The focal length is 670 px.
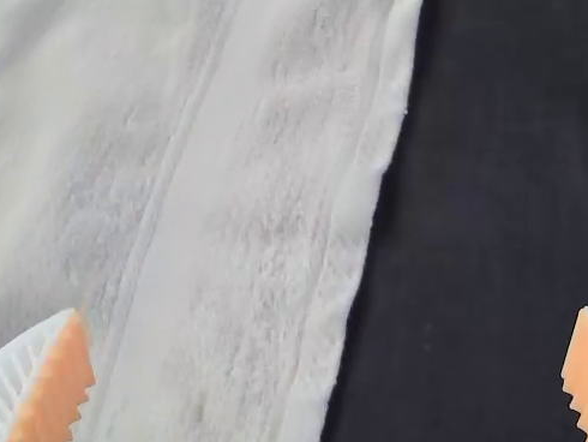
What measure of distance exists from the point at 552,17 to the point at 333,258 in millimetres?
137

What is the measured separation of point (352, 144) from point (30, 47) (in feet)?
0.59

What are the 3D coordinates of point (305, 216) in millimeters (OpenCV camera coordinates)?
(4, -2, 238)

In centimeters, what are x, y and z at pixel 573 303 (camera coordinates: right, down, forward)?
(9.4, 2.8, 20.6)

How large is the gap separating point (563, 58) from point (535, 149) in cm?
4.4

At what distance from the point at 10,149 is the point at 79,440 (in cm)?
14.0

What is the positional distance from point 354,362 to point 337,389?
1.1 centimetres

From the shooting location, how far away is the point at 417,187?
0.23m

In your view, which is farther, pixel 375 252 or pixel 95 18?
pixel 95 18

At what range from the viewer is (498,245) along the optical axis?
220mm

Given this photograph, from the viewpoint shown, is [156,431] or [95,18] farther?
[95,18]

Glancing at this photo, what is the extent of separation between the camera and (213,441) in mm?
216

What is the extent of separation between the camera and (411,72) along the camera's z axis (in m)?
0.25

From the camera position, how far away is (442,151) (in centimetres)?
23.7

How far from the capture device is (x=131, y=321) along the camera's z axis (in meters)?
0.24

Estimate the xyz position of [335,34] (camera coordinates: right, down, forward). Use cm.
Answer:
(1.7, -7.7, 26.2)

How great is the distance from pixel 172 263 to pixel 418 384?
0.10m

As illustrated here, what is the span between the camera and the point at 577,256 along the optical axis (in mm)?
211

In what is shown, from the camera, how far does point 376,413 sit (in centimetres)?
21.0

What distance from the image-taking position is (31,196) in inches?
10.63
